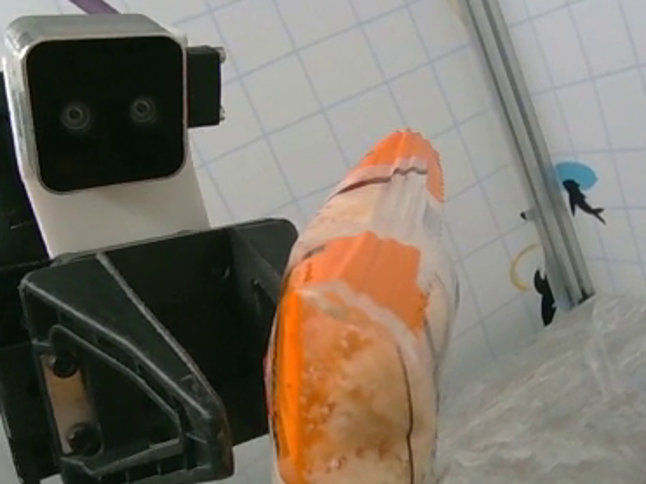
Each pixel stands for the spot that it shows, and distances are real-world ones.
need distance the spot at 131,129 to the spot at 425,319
0.138 meters
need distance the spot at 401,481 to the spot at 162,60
0.149 meters
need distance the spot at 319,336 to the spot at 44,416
0.148 meters
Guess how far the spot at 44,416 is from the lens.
Approximately 0.198 meters.
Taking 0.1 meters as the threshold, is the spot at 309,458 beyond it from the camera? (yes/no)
No
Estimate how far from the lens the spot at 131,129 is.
It's roughly 0.200 meters from the lens.
